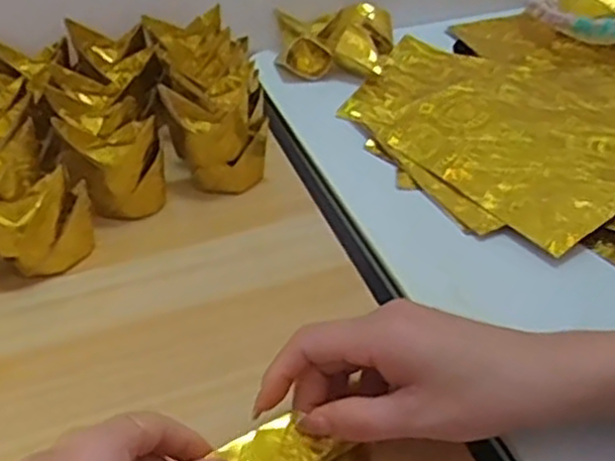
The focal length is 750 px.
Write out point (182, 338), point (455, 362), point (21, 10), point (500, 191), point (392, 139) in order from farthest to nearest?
1. point (21, 10)
2. point (392, 139)
3. point (500, 191)
4. point (182, 338)
5. point (455, 362)

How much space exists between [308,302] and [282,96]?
0.218 m

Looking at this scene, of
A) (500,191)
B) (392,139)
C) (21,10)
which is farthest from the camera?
(21,10)

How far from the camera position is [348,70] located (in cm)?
60.3

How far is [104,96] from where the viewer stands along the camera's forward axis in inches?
20.69

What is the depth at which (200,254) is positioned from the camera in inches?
18.63

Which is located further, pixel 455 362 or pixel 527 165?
pixel 527 165

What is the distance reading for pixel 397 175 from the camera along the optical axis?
504 millimetres

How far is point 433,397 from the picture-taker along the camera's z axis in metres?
0.309

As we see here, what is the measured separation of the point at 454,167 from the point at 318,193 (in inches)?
3.62

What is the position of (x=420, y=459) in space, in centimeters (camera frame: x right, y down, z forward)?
(5.3, 10.7, 34.3)

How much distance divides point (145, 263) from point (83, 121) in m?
0.107

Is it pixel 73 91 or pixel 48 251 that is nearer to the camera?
pixel 48 251

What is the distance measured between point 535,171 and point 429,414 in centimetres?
22.6

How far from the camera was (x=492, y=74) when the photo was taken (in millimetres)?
572

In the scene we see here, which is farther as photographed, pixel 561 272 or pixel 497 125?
pixel 497 125

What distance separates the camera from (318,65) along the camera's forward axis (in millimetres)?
609

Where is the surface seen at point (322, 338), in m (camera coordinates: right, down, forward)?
(0.007, 0.047, 0.326)

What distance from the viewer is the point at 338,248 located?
0.461 metres

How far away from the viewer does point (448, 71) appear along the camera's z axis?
61.0 cm

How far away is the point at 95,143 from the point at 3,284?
10.2cm

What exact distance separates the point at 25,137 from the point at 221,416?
21.5 cm

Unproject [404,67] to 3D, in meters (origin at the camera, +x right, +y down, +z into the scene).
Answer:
(0.080, -0.134, 0.620)
